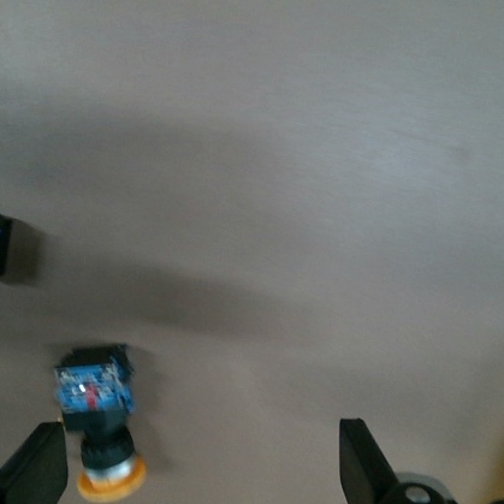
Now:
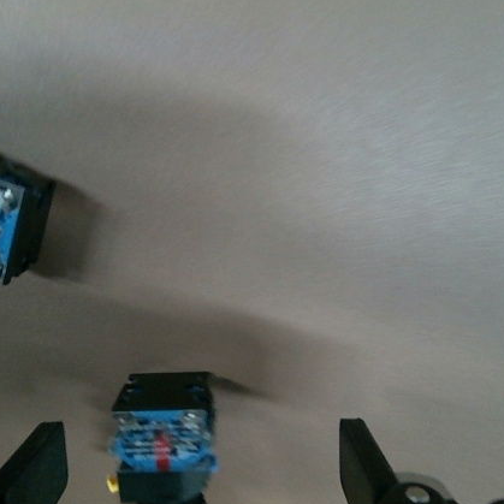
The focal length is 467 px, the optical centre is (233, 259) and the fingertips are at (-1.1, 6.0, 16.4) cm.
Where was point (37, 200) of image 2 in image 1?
out of view
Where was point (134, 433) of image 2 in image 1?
[70, 384]
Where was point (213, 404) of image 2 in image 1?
[128, 365]
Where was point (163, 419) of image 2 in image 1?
[88, 373]
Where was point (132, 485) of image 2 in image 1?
[73, 421]
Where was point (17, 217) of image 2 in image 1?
out of view
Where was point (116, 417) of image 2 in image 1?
[58, 373]
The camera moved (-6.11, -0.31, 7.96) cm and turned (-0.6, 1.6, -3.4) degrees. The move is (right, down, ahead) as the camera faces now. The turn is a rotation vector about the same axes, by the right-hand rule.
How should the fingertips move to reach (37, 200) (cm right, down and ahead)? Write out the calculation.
In image 1: out of view, so can't triangulate
Depth by eye ≈ 15.8 cm
Right of the camera = (x - centre x) · depth / focal length = (37 - 233) · 15.8 / 467 = -6.6 cm
Down from the camera = (y - centre y) · depth / focal length = (200 - 259) · 15.8 / 467 = -2.0 cm
Offset = (right, down, depth) - fingertips = (-6.6, -2.0, 15.8) - (-1.1, 6.0, 16.4) = (-5.5, -8.0, -0.6) cm
Between the fingers? no
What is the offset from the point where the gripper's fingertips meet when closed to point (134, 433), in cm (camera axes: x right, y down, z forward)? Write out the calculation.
In image 1: (70, 384)
Lens distortion: small
Corrected for the turn = (70, 384) rotated by (0.6, -1.6, 3.4) degrees = (49, 370)
Parallax in x = 49 - 134 = -85 px
Pixels from centre = 49 - 233 = -184 px
Depth = (focal length · move right - pixels from centre · move ahead) / parallax = (467 · (-6.11) - (-184) · 7.96) / (-85) = (-2853.37 - (-1464.64)) / (-85) = -1388.73 / (-85) = 16.3 cm
Right of the camera = (x - centre x) · depth / focal length = (134 - 233) · 16.3 / 467 = -3.5 cm
Down from the camera = (y - centre y) · depth / focal length = (433 - 259) · 16.3 / 467 = 6.1 cm
Offset = (right, down, depth) - fingertips = (-3.5, 6.1, 16.3) - (-1.1, 6.0, 16.4) = (-2.4, 0.1, -0.1) cm
Between the fingers? maybe
